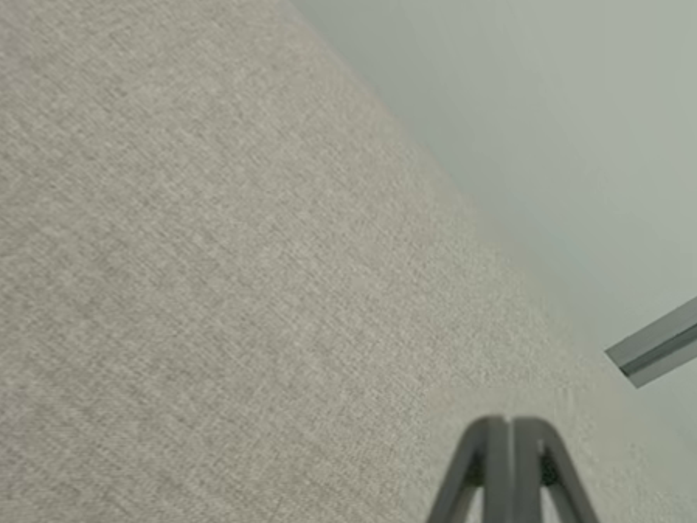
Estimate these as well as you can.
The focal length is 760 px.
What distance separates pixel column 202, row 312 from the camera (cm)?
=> 21.0 cm
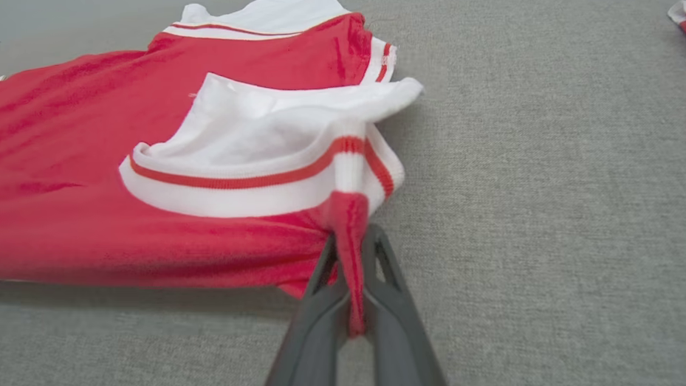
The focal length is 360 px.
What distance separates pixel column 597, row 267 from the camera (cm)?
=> 12.8 cm
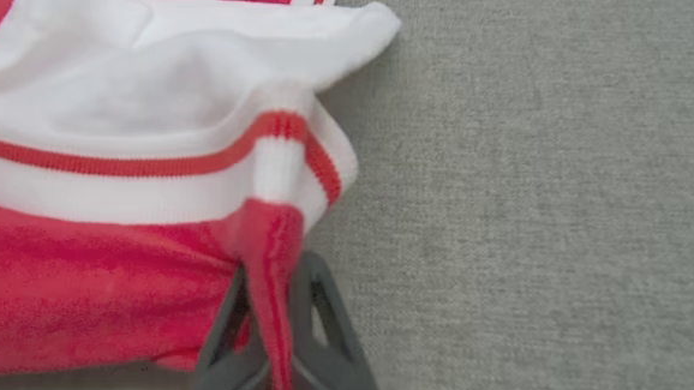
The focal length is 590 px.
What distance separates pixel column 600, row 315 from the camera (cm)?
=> 13.1 cm
